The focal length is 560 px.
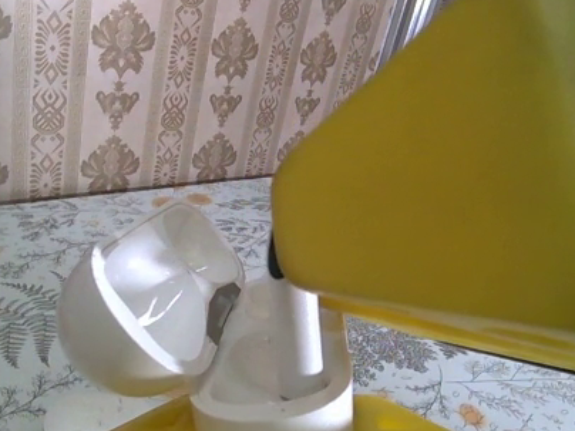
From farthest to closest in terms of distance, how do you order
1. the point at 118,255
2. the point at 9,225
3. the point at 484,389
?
the point at 9,225
the point at 484,389
the point at 118,255

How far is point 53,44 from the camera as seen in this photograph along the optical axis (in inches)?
19.82

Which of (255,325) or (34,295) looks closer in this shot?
(255,325)

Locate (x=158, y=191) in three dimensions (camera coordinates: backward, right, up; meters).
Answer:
(-0.627, -0.146, 0.027)

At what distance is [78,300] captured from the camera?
0.211 ft

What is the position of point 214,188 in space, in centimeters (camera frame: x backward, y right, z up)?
(-67.4, -8.9, 3.2)

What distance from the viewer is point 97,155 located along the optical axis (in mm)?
582

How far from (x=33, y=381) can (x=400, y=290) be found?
13.40 inches

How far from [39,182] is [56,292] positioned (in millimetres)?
178

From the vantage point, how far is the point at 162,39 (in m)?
0.577

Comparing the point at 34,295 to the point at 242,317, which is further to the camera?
the point at 34,295

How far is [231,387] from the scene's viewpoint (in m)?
0.069

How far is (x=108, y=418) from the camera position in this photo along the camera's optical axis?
28.7 cm

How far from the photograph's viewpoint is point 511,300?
4.4cm

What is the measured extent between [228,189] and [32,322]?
334 millimetres

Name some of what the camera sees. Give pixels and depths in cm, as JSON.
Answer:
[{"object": "lid", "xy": [147, 300], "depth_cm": 7.0}]

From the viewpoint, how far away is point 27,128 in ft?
1.707

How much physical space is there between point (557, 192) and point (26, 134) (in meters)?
0.555
